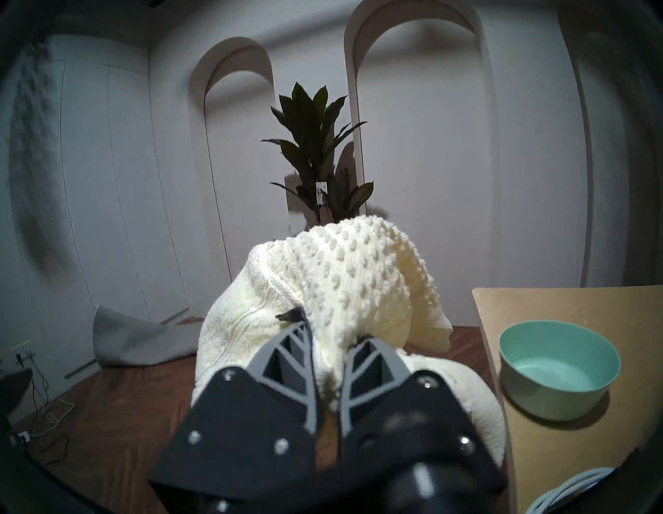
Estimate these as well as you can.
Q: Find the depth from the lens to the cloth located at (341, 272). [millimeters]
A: 113
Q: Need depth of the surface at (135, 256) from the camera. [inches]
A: 72.3
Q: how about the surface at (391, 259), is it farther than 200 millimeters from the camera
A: No
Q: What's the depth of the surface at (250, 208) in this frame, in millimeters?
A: 2028
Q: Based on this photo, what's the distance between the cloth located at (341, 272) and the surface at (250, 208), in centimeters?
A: 205.9
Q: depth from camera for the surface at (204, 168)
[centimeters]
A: 199.1
